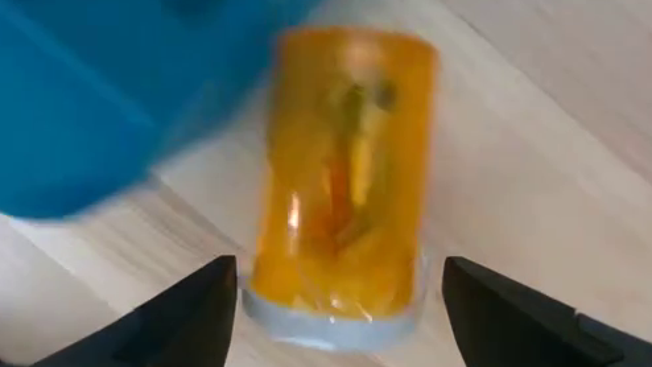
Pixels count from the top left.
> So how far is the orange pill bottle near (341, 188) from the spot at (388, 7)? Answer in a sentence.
Between the orange pill bottle near (341, 188) and the spot at (388, 7), the distance is 6.1 centimeters.
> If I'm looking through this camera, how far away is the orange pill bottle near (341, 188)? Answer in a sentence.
Along the camera's viewing axis, the orange pill bottle near (341, 188) is 9.2 centimeters out.
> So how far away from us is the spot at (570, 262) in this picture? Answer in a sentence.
The spot at (570, 262) lies at roughly 12.8 centimeters from the camera.
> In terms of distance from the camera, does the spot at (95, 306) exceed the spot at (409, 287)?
yes
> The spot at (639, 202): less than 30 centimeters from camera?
yes
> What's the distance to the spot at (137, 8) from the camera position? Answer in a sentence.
The distance from the camera to the spot at (137, 8) is 12.6 centimeters.
